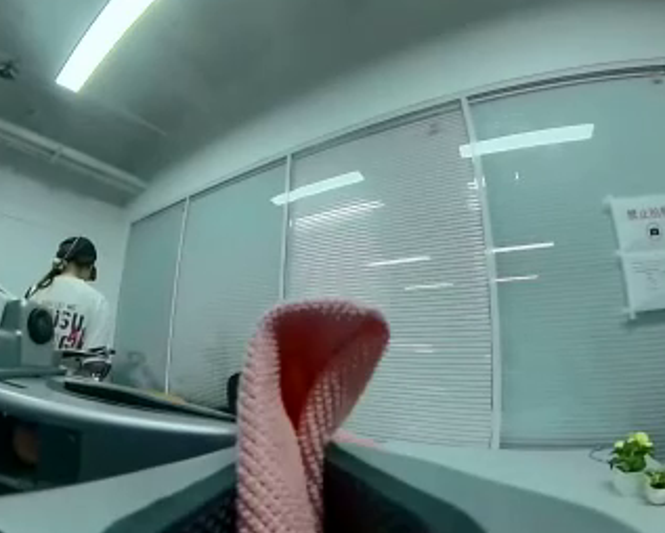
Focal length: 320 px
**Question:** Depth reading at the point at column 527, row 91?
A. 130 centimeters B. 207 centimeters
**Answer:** A.

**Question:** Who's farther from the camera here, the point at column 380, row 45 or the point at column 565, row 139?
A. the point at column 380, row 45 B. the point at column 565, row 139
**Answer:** A.

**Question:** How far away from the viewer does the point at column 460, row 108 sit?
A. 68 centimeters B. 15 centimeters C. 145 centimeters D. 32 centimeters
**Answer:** C.

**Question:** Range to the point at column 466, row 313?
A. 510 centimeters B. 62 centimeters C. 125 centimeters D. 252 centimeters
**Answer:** C.

